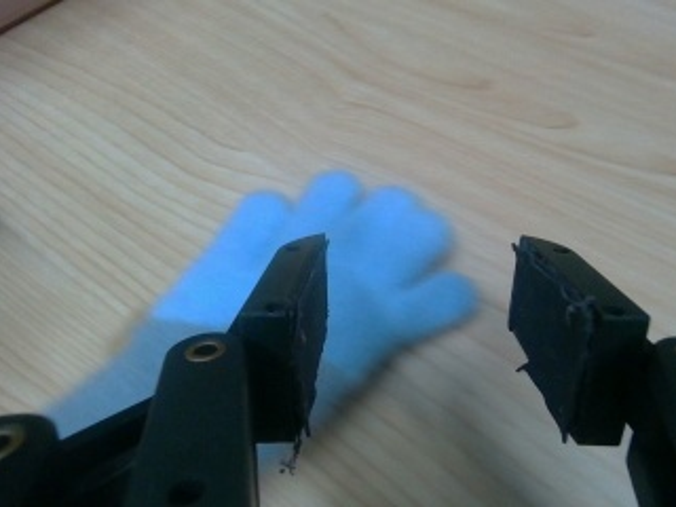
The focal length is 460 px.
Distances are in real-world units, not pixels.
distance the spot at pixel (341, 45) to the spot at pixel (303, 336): 7.5 in
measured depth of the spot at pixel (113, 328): 6.3 in
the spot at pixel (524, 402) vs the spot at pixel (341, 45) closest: the spot at pixel (524, 402)
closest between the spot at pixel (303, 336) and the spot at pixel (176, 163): the spot at pixel (303, 336)
